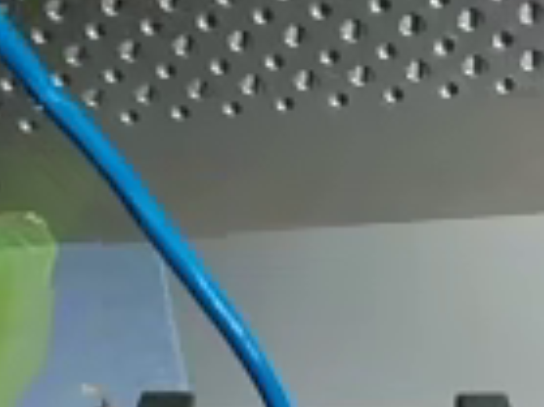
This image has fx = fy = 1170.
Q1. Tell me how far into the scene the spot at x=84, y=72 sits, measured from the camera. Give it in cm. Just the number.
A1. 43.6

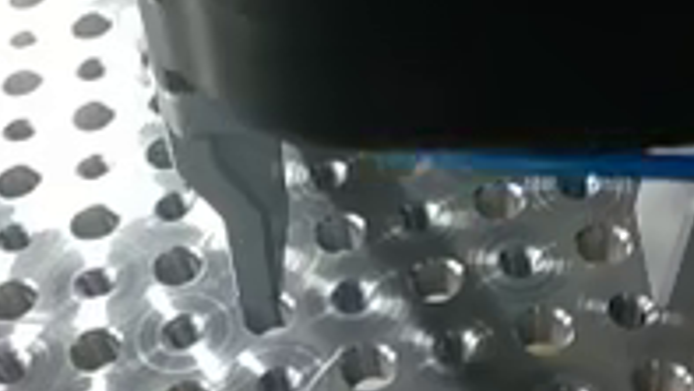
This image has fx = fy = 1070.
Q2. Tell me how far into the scene the spot at x=385, y=276 sits, measured from the camera. Give it in cm. Just the number.
A2. 17.8

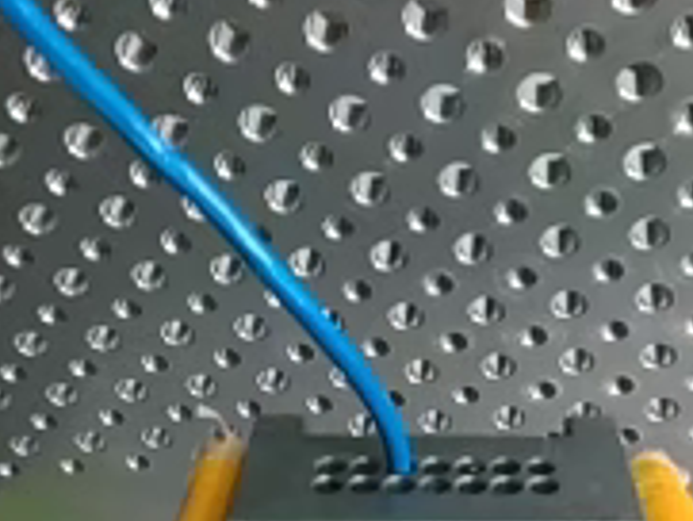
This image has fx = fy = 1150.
Q3. Tell me how far into the scene the spot at x=109, y=197 sits, measured from the camera. Give it in cm. Just the number.
A3. 27.0

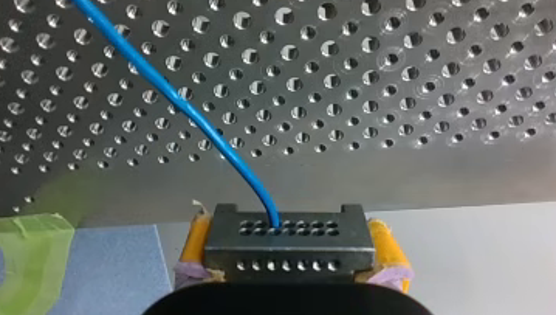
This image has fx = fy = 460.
Q4. Tell me how far into the scene the table at x=508, y=263 sits, measured from the camera. Give it in cm. Just the number.
A4. 58.9

